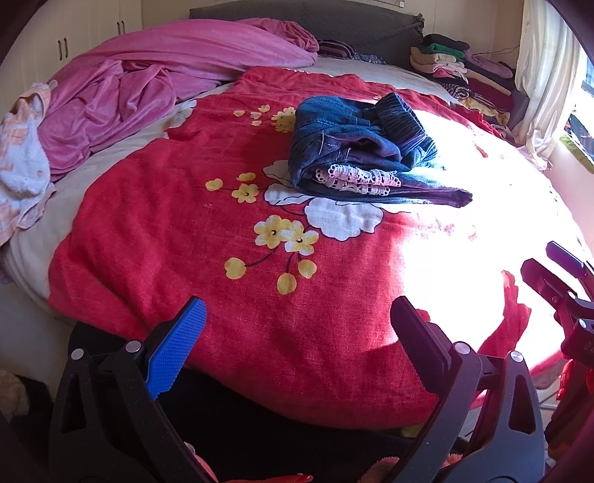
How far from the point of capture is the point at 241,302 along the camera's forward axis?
14.6 centimetres

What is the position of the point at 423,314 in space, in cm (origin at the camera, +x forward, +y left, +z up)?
(13.7, -8.9, -5.4)

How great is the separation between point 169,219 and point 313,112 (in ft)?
0.548

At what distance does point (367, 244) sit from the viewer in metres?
0.171

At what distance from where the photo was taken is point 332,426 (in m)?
0.112

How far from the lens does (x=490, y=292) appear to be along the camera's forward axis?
0.139 meters

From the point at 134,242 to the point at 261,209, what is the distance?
4.49 inches

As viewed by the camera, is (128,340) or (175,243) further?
(175,243)

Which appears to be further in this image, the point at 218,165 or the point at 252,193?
the point at 218,165

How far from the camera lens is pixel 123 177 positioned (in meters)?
0.203

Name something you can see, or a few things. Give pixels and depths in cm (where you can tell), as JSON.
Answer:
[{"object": "pale towel", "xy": [22, 163]}, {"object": "curtain", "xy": [542, 74]}, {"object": "red flowered blanket", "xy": [208, 230], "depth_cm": 17.5}, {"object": "pink duvet", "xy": [148, 74], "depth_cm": 35.4}]

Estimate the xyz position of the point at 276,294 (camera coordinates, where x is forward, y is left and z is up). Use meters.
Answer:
(0.150, 0.014, -0.038)

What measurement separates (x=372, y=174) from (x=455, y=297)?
12.2 cm

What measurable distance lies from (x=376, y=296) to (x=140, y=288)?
0.169 metres

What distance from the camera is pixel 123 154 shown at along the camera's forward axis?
28.9 centimetres

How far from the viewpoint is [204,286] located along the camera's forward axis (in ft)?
0.493

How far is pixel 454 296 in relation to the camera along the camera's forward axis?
14.0 centimetres
